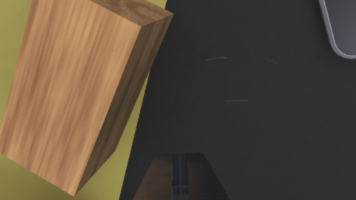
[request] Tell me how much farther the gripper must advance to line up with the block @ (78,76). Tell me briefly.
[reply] The block @ (78,76): 0.021 meters.
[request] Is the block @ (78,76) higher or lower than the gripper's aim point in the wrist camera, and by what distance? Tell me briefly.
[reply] Around 0.030 meters up, I think.
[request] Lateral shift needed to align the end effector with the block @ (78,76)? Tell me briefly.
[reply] It's 0.046 meters left.
